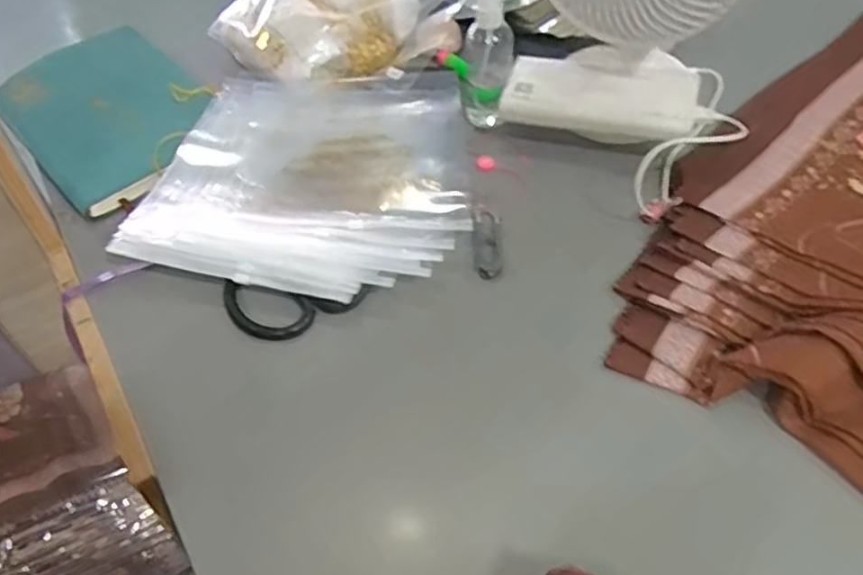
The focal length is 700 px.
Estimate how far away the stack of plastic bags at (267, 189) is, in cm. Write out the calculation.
Edge pixels: (162, 174), (471, 230)
Real span ≈ 27.6 cm
Span in pixels = √((471 − 162)² + (230 − 174)²) = 314 px
Distance from the camera = focal length × real span ÷ span in pixels = 700 × 27.6 ÷ 314 = 61.5 cm
